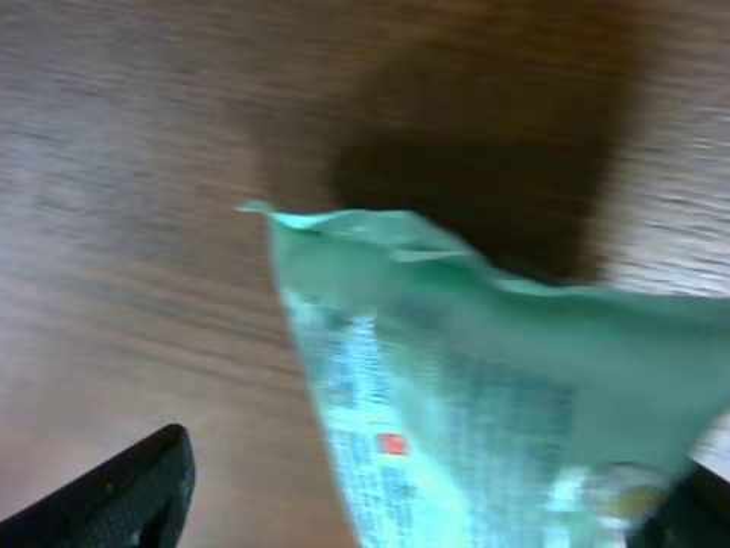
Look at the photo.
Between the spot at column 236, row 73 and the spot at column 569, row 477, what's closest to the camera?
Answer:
the spot at column 569, row 477
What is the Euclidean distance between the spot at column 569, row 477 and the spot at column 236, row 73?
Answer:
approx. 8.7 cm
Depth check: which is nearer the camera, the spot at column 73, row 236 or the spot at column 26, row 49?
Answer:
the spot at column 26, row 49
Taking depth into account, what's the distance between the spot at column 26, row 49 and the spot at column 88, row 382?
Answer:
approx. 10.5 cm
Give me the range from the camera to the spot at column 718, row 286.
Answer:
approx. 8.9 cm
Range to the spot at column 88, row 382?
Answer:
approx. 16.4 cm
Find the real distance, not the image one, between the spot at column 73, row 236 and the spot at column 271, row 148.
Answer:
approx. 6.3 cm
